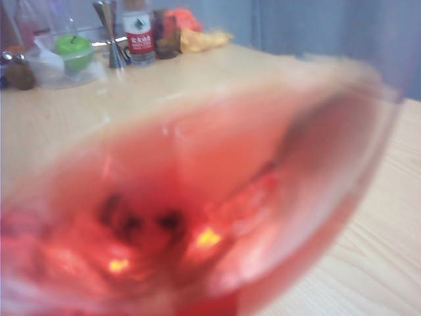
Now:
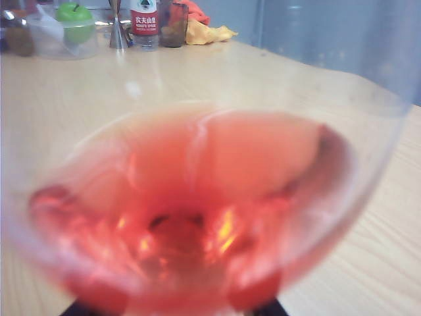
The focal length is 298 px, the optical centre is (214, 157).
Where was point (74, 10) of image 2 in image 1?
[71, 42]
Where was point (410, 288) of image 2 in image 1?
[389, 298]
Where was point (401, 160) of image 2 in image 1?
[389, 165]
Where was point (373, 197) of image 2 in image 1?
[359, 207]
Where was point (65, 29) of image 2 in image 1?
[65, 61]
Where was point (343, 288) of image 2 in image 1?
[327, 303]
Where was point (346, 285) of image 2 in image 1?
[329, 299]
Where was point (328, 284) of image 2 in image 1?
[313, 299]
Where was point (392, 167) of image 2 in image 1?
[380, 173]
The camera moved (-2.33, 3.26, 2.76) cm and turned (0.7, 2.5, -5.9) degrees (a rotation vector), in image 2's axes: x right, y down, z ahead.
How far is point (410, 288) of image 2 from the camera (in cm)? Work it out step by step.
Same point in image 1: (389, 298)
Lens distortion: small
Corrected for the turn = (389, 298) rotated by (-0.7, -2.5, 5.9) degrees = (358, 315)
Disparity in x = 358 - 410 = -52 px
Pixels from centre = 358 - 214 = 144 px
Depth = (focal length * move right - pixels from centre * move ahead) / disparity = (298 * (-2.33) - 144 * 2.76) / (-52) = (-694.34 - 397.44) / (-52) = -1091.78 / (-52) = 21.0 cm
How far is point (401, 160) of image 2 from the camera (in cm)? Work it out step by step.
Same point in image 1: (389, 165)
Lens distortion: small
Corrected for the turn = (389, 165) rotated by (-0.7, -2.5, 5.9) degrees = (370, 185)
Disparity in x = 370 - 401 = -31 px
Pixels from centre = 370 - 214 = 156 px
Depth = (focal length * move right - pixels from centre * move ahead) / disparity = (298 * (-2.33) - 156 * 2.76) / (-31) = (-694.34 - 430.56) / (-31) = -1124.9 / (-31) = 36.3 cm
